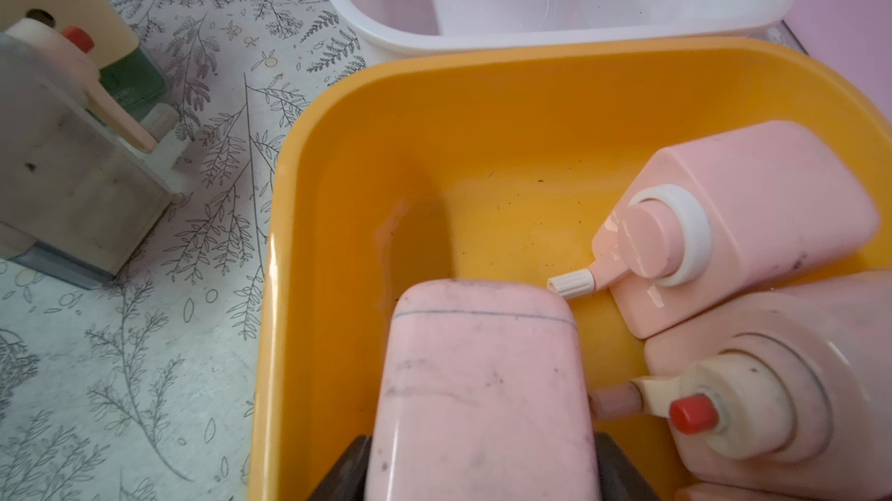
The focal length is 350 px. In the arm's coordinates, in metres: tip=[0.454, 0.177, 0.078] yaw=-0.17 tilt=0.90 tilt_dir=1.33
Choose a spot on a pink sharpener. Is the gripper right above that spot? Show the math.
Pink sharpener: pixel (486, 423)
Where the gripper would land: (475, 458)
Gap right in the picture ≈ 0.001 m
Gap up in the picture ≈ 0.007 m
Picture right, in the arm's axes = (cos(yaw), sin(yaw)) = (cos(-0.17), sin(-0.17)) = (0.986, -0.169)
Picture up, in the arm's axes = (-sin(yaw), cos(yaw)) = (0.169, 0.986)
Move = gap right * picture right + gap up * picture up = 0.001 * (0.986, -0.169) + 0.007 * (0.169, 0.986) = (0.002, 0.007) m
Goal = tip + move = (0.454, 0.177) + (0.002, 0.007) = (0.456, 0.184) m
Length of the move = sqrt(0.002^2 + 0.007^2) = 0.007 m
Lined up (within 0.02 m)? 0.007 < 0.02, so yes
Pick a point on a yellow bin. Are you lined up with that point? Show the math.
Yellow bin: pixel (358, 115)
Where the gripper would land: (475, 458)
Gap right in the picture ≈ -0.049 m
Gap up in the picture ≈ 0.114 m
Picture right, in the arm's axes = (cos(yaw), sin(yaw)) = (cos(-0.17), sin(-0.17)) = (0.986, -0.169)
Picture up, in the arm's axes = (-sin(yaw), cos(yaw)) = (0.169, 0.986)
Move = gap right * picture right + gap up * picture up = -0.049 * (0.986, -0.169) + 0.114 * (0.169, 0.986) = (-0.029, 0.121) m
Goal = tip + move = (0.454, 0.177) + (-0.029, 0.121) = (0.425, 0.298) m
Length of the move = sqrt((-0.029)^2 + 0.121^2) = 0.124 m
Lined up (within 0.02 m)? 0.124 >= 0.02, so no
